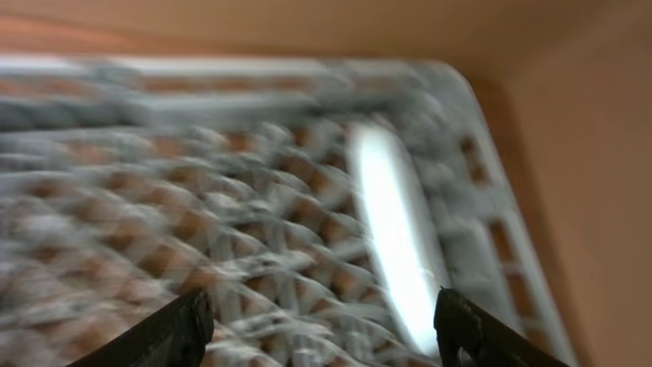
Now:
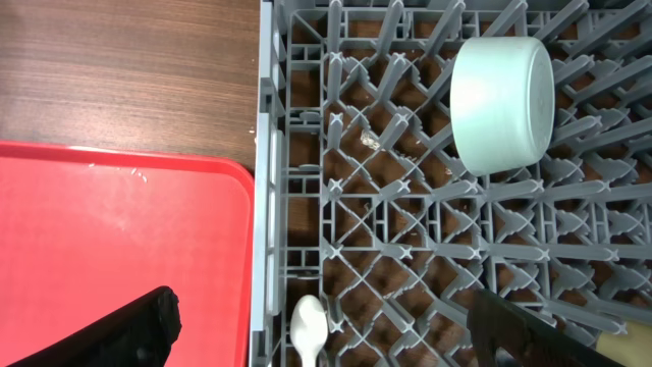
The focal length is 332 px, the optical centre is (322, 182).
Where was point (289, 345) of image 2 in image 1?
out of view
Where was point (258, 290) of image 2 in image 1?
out of view
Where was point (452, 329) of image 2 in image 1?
out of view
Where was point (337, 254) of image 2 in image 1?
out of view
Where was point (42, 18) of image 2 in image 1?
out of view
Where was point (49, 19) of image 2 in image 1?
out of view
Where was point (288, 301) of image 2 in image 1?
out of view
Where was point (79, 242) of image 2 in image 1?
out of view
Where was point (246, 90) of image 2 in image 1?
out of view
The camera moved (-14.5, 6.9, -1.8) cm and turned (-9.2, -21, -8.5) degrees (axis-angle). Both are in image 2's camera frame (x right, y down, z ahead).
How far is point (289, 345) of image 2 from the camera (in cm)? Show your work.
In image 1: out of view, so can't triangulate
Estimated depth ≈ 30.9 cm
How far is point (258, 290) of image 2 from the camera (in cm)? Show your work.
In image 1: out of view, so can't triangulate
Estimated depth ≈ 23.4 cm
